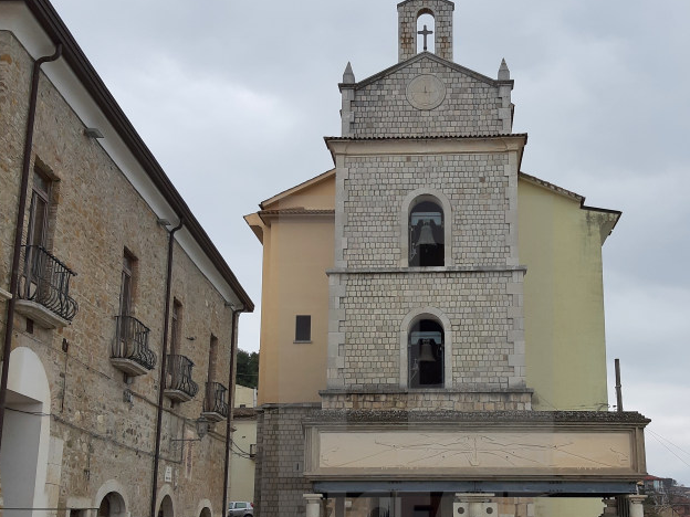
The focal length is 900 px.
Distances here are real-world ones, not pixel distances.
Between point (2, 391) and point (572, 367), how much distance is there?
20.5 metres

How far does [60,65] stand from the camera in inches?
532

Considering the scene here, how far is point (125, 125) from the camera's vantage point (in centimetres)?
1598

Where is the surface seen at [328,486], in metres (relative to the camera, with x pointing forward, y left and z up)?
(17.27, 0.31, -4.42)

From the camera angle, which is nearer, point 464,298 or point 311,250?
point 464,298

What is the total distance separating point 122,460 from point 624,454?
31.1ft

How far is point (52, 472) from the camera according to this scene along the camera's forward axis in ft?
43.6

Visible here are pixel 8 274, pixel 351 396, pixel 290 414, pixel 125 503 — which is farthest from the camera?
pixel 290 414

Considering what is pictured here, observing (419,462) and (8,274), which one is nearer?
(8,274)

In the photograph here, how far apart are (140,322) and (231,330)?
30.6 ft

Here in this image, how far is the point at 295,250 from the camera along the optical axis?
31439 millimetres

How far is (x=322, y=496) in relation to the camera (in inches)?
686

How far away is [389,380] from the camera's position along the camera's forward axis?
23327mm

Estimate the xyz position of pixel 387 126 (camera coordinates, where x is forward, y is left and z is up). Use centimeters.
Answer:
(2541, -121, 367)

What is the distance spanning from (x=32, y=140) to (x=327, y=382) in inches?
493

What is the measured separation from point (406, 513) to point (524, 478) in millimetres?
9490

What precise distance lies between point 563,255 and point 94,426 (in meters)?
18.4

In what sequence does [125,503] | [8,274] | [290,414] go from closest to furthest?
[8,274] < [125,503] < [290,414]

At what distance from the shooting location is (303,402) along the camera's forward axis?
28.9m

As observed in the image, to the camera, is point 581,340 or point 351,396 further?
point 581,340

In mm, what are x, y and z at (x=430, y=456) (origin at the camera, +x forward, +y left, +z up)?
(17338, -1675, -3879)

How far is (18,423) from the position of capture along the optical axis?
12.9 m

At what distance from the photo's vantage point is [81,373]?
47.8ft
